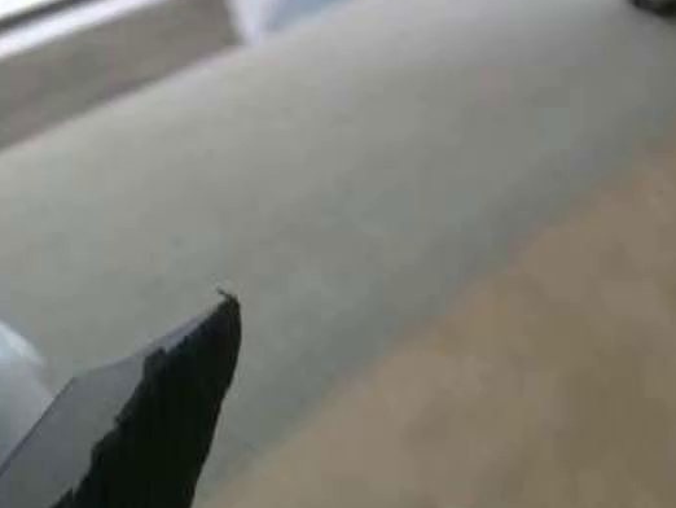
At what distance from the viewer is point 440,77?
1.792 metres

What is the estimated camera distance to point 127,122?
238.0 cm

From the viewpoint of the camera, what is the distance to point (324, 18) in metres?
2.962

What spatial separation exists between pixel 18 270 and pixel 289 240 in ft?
2.284

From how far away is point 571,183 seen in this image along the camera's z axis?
106.2 centimetres

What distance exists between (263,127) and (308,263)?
83.1 cm

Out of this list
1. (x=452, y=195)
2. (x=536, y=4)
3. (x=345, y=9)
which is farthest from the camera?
(x=345, y=9)

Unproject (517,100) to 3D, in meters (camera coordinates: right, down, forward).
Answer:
(0.428, -0.277, 1.461)

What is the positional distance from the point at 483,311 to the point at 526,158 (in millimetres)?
436

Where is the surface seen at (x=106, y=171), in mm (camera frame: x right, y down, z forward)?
(-670, -176, 1986)

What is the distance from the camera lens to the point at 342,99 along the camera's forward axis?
6.266ft

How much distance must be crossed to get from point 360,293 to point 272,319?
14.7 centimetres

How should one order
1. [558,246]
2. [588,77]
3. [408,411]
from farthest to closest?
[588,77] > [558,246] > [408,411]

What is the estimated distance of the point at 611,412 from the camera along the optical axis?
628mm

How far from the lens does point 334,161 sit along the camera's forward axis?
1.523m

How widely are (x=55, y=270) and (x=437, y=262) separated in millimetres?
914

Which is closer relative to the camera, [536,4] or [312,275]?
[312,275]

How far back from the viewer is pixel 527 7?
2.138 meters

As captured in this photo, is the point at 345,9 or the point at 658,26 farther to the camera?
the point at 345,9

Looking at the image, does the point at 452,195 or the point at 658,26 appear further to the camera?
the point at 658,26

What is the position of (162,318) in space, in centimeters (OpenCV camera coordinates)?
(-30.3, 8.7, 115.0)

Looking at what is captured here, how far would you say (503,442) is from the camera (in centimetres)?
65.4

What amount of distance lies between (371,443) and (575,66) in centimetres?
111.5
